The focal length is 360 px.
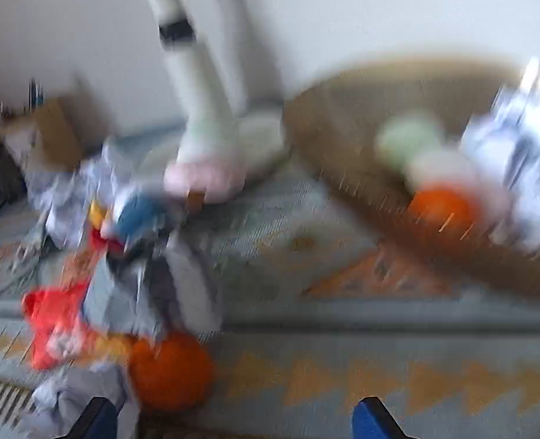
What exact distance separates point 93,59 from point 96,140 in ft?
0.42

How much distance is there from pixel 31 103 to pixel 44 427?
0.44 metres

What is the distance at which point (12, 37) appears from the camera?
0.39 meters

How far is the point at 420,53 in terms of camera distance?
0.34 metres

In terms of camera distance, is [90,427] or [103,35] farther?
[103,35]

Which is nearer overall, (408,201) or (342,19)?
(408,201)

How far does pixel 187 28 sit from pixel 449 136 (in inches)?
9.96

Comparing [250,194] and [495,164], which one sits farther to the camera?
[250,194]

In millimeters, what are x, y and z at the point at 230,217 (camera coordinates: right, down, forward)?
(-29, -2, 270)

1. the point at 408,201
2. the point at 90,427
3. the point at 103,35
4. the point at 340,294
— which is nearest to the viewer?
the point at 90,427

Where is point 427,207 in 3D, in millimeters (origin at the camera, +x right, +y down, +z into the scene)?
(79, -9, 170)

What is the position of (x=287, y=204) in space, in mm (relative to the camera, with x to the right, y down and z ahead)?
(13, -11, 266)

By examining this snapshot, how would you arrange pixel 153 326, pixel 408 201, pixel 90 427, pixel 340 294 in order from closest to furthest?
pixel 90 427, pixel 153 326, pixel 340 294, pixel 408 201

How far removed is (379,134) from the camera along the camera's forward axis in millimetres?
260

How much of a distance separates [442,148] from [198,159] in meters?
0.17

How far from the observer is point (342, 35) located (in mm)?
352

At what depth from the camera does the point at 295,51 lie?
0.37 m

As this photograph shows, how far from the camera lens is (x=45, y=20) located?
0.37 metres

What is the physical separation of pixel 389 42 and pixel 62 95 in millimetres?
433

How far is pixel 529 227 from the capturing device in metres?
0.17

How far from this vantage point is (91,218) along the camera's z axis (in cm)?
26.0

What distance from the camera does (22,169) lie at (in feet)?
1.37

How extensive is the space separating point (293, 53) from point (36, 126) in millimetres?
327
